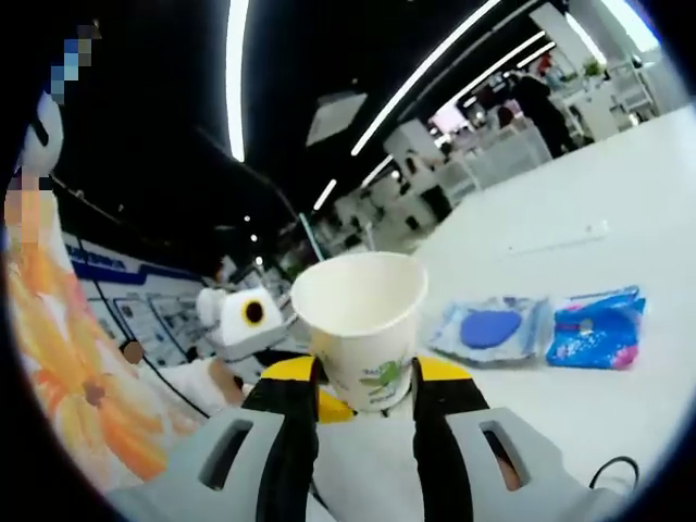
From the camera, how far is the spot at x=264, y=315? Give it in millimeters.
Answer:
213 mm
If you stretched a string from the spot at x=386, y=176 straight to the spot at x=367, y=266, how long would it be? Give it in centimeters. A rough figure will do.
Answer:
461 cm
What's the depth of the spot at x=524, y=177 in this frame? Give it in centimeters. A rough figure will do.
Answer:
71 cm
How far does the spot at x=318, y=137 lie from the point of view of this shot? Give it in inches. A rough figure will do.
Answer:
128 in
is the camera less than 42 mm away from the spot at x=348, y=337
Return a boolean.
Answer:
False
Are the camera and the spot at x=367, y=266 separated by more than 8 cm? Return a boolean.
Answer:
True
